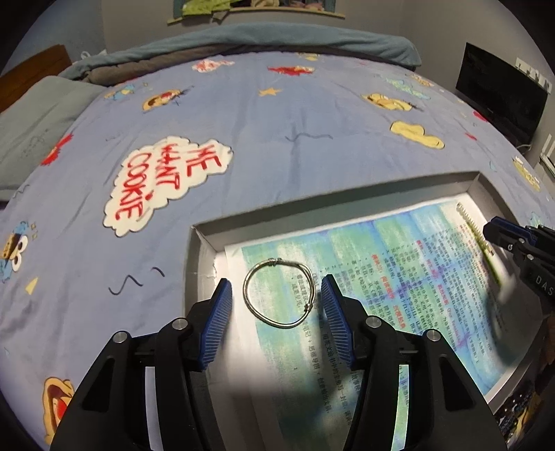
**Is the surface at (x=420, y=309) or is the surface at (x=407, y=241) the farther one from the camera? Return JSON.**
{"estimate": "surface at (x=407, y=241)"}

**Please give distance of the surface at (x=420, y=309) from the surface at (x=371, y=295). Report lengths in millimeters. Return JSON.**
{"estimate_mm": 42}

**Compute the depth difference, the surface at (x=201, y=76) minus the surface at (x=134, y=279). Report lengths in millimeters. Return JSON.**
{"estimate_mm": 311}

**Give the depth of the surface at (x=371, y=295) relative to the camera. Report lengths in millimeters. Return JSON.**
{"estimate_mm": 129}

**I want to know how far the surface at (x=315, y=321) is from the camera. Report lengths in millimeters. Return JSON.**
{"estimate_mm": 122}

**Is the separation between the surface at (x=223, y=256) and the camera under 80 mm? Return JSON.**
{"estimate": false}

